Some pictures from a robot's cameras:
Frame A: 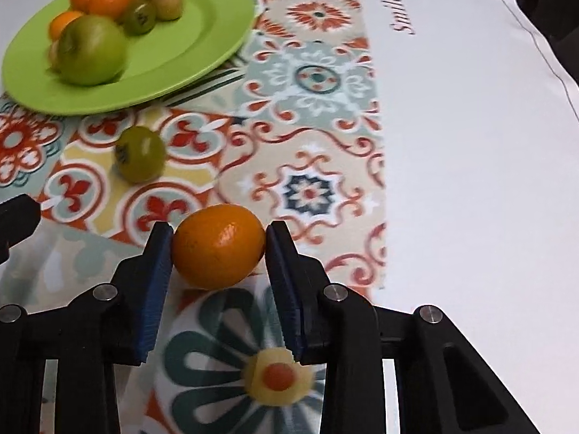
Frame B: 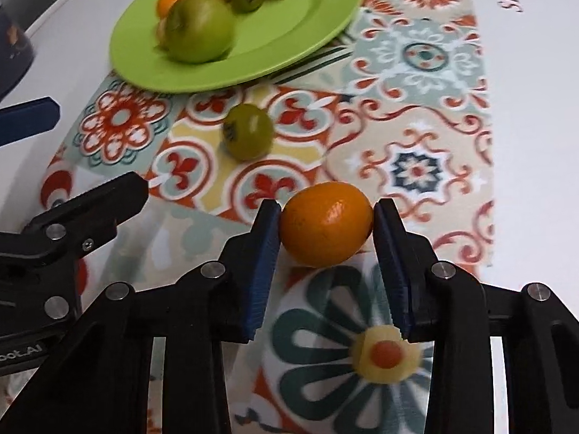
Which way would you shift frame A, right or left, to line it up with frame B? Right
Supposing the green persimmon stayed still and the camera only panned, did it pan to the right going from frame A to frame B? No
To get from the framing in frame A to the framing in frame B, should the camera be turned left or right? Left
